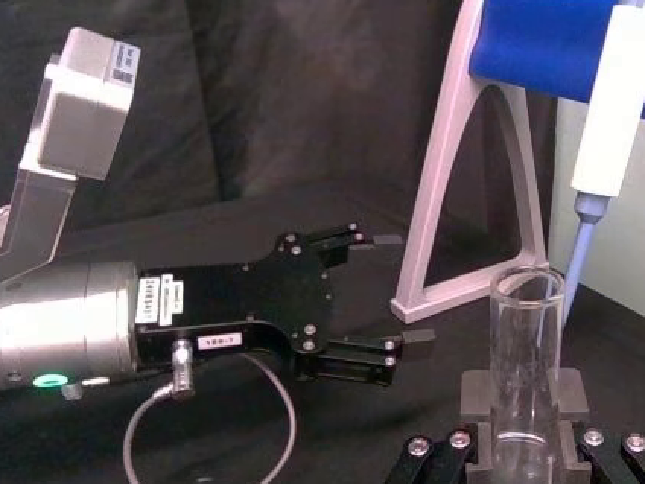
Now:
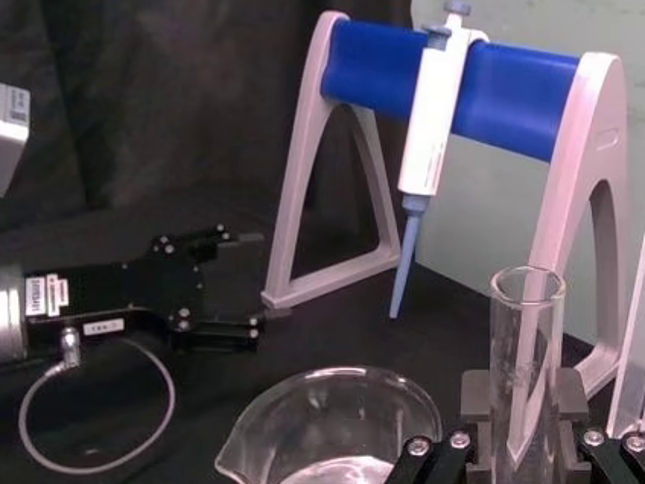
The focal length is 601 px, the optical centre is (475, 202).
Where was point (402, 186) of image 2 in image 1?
[577, 183]
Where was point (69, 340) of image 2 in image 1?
[180, 356]
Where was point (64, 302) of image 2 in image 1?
[178, 309]
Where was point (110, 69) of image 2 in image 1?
[246, 54]
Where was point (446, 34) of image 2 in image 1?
out of view
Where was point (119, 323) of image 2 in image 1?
[236, 337]
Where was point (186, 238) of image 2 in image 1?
[315, 237]
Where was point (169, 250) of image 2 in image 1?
[296, 251]
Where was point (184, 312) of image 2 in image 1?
[310, 330]
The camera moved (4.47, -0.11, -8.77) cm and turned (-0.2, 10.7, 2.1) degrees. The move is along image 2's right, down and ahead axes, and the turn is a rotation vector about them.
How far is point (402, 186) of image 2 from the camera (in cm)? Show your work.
In image 1: (577, 183)
Lens distortion: small
With the camera's turn undone = (577, 183) rotated by (0.2, -10.7, -2.1) degrees = (463, 180)
Disparity in x = 463 − 402 = 61 px
Pixels from centre = 463 − 475 = -12 px
Depth = (focal length × move right − pixels from centre × move ahead) / disparity = (601 × 4.47 − (-12) × (-8.77)) / 61 = (2686.47 − 105.24) / 61 = 2581.23 / 61 = 42.3 cm
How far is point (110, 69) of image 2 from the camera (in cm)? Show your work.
In image 1: (246, 54)
Lens distortion: small
With the camera's turn undone = (246, 54) rotated by (0.2, -10.7, -2.1) degrees = (99, 49)
Disparity in y = 49 − 69 = -20 px
Pixels from centre = 49 − 202 = -153 px
Depth = (focal length × move down − pixels from centre × move ahead) / disparity = (601 × (-0.11) − (-153) × (-8.77)) / (-20) = (-66.11 − 1341.81) / (-20) = -1407.92 / (-20) = 70.4 cm
